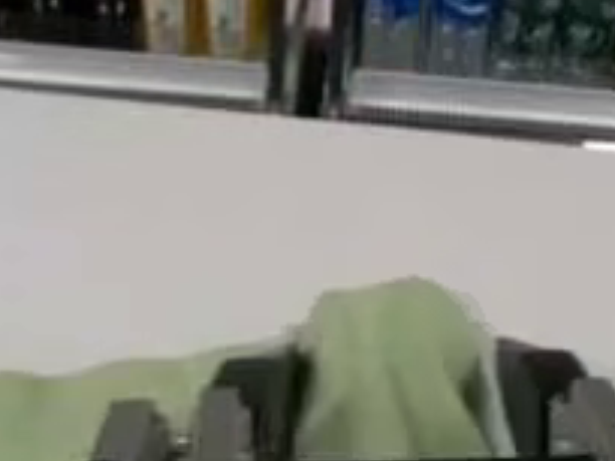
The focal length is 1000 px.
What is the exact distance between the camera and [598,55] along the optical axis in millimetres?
1124

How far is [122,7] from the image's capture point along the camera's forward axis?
1.113 meters

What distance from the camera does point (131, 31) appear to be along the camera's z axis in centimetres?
112.4

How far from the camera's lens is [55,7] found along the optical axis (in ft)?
3.669

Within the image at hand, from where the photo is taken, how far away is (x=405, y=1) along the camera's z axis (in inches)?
43.02
